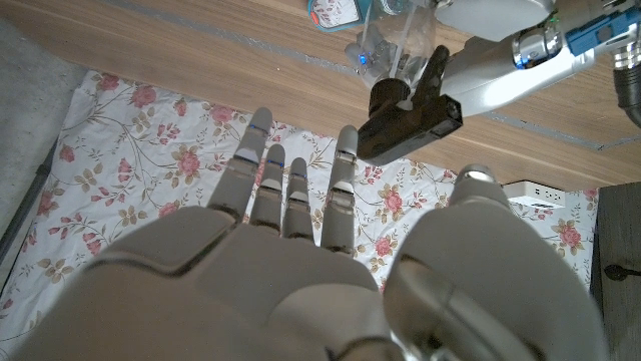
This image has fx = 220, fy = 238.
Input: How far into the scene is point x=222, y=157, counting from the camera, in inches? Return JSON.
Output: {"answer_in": 24.3}
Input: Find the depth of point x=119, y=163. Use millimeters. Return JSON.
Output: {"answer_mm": 573}
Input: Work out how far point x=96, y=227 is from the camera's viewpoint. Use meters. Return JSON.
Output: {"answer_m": 0.547}
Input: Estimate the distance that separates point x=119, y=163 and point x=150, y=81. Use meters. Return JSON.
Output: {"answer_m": 0.212}
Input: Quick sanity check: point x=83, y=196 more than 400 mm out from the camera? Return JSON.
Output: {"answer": true}
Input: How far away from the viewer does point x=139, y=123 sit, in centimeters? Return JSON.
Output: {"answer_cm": 59.5}
